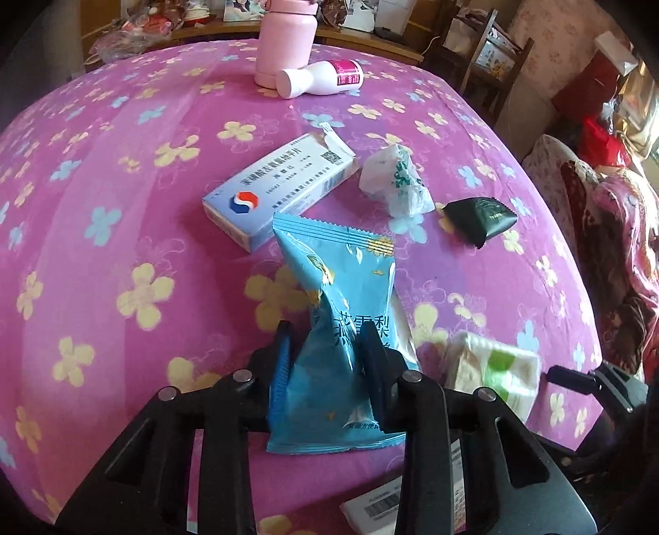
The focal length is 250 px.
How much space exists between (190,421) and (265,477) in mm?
65

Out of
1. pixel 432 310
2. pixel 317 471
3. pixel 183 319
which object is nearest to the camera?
pixel 317 471

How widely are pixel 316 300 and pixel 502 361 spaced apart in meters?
0.130

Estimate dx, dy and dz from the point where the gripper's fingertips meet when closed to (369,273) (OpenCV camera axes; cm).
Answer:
(2.3, -3.2, 0.0)

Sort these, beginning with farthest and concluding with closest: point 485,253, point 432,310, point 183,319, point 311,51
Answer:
point 311,51 > point 485,253 > point 432,310 > point 183,319

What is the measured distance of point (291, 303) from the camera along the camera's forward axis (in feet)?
0.463

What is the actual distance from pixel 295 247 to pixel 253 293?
0.135 ft

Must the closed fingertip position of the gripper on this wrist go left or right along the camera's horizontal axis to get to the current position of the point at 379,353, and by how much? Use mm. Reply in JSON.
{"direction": "right", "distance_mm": 21}

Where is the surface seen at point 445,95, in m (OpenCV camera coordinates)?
(0.275, -0.401, 0.436)

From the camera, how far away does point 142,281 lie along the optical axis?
12.6 cm

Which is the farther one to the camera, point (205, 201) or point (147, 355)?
point (205, 201)

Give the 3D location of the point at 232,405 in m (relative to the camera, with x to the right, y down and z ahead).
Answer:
(-0.028, 0.040, 0.064)

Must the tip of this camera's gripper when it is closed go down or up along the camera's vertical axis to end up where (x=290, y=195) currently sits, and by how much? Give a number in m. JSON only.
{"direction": "up", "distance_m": 0.081}

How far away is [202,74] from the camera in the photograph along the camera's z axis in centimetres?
27.1

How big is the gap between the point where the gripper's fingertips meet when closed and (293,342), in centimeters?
1.7

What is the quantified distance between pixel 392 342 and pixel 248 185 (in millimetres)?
126

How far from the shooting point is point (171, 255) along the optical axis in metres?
0.138

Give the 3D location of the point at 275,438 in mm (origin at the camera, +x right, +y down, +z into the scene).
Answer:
(-22, 75, 92)

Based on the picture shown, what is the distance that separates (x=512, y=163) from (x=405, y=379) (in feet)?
1.536

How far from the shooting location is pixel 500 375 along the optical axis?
12.5 cm

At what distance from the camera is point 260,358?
3.52 inches

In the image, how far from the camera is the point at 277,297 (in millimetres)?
141

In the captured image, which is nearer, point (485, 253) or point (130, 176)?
point (130, 176)

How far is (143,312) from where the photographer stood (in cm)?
11.8

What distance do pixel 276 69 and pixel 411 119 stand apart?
0.637 ft

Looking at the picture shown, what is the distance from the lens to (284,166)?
6.49 inches

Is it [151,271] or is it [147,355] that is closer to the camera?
[147,355]
